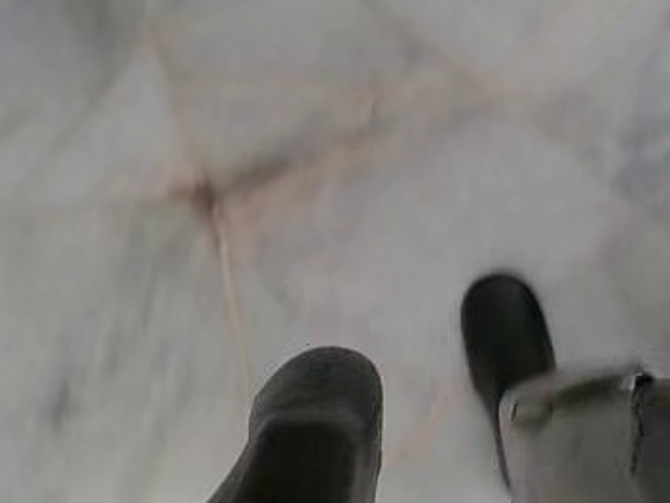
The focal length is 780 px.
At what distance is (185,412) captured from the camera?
0.660 metres

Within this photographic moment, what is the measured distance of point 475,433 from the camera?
628 mm

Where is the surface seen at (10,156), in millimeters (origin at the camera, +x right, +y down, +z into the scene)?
(-270, -78, 697)

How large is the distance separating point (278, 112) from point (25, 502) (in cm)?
39.2

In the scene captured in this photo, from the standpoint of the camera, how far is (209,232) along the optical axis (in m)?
0.677

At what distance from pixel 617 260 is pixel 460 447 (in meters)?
0.207

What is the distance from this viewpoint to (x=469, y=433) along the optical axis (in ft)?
2.062

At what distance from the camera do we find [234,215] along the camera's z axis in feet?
2.211

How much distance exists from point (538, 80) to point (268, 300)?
29.7 cm

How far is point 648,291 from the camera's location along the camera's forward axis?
0.626 metres

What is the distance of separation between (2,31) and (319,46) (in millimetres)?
264

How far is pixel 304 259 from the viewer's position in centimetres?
66.5

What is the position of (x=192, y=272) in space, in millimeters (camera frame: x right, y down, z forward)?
(-119, 19, 679)

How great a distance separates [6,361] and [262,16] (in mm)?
366

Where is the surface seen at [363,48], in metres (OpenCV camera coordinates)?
(0.026, -0.172, 0.673)

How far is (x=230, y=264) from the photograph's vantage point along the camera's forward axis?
26.55 inches

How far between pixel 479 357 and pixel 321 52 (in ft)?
0.955

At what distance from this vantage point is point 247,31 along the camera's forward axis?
0.685 m
